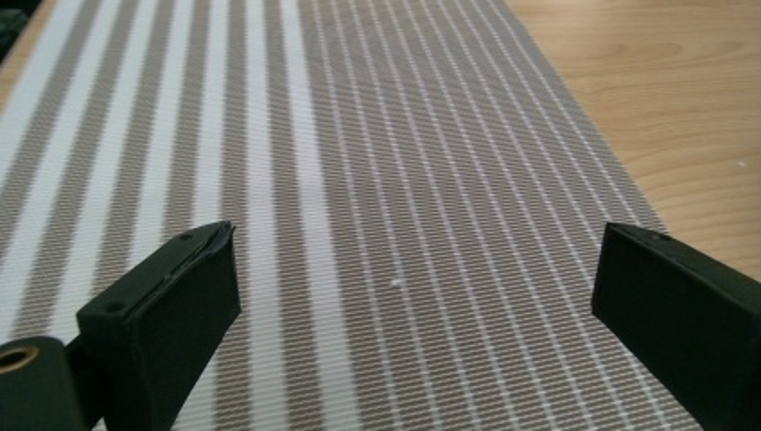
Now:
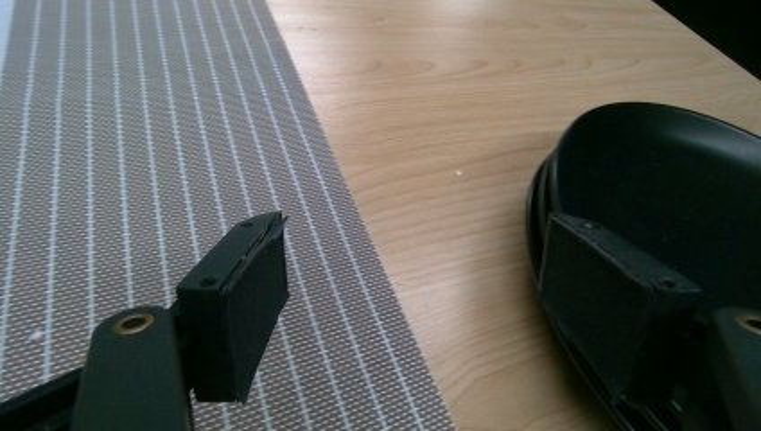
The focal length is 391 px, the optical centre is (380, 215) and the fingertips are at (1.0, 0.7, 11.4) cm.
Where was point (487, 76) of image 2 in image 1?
[745, 59]
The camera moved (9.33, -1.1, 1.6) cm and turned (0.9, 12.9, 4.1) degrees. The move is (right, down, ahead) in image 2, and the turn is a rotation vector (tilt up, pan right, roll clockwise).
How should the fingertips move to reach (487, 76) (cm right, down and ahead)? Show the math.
Match in image 1: (745, 59)
Lens distortion: small
With the camera's turn undone = (745, 59) rotated by (-0.9, -12.9, -4.1) degrees = (596, 70)
Parallax in x = 596 − 487 = 109 px
Pixels from centre = 596 − 380 = 216 px
Depth = (focal length × move right − pixels from centre × move ahead) ÷ parallax = (391 × 9.33 − 216 × 1.6) ÷ 109 = (3648.03 − 345.6) ÷ 109 = 3302.43 ÷ 109 = 30.3 cm
Right of the camera = (x − centre x) × depth ÷ focal length = (487 − 380) × 30.3 ÷ 391 = 8.3 cm
Down from the camera = (y − centre y) × depth ÷ focal length = (76 − 215) × 30.3 ÷ 391 = -10.8 cm
Offset = (right, down, depth) − fingertips = (8.3, -10.8, 30.3) − (1.0, 0.7, 11.4) = (7.3, -11.5, 18.9) cm
Between the fingers? no
